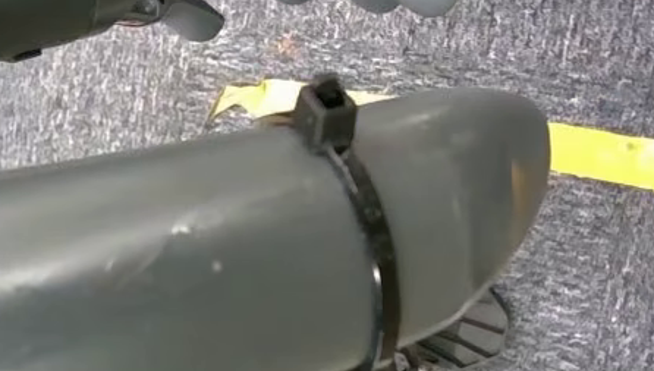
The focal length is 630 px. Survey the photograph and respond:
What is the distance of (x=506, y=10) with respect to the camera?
58.2 cm

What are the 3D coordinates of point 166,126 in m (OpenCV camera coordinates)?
(-0.194, -0.071, 0.750)

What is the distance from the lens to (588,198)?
0.570 m

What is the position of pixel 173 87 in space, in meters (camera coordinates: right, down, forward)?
(-0.184, -0.117, 0.741)

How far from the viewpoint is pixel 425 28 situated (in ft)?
2.012

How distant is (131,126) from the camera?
0.772 metres

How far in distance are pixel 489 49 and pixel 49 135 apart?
1.908ft

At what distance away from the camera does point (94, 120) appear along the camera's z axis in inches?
31.37

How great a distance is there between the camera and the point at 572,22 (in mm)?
561

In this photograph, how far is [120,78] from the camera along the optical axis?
77.2cm

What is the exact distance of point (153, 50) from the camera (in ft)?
2.451

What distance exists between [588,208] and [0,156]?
2.500 ft

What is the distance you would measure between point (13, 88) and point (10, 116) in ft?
0.130

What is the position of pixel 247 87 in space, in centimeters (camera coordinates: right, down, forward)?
(-9.0, -11.0, 70.1)

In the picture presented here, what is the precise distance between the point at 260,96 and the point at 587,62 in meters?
0.330

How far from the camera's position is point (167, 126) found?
2.462ft

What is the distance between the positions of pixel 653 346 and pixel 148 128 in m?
0.574
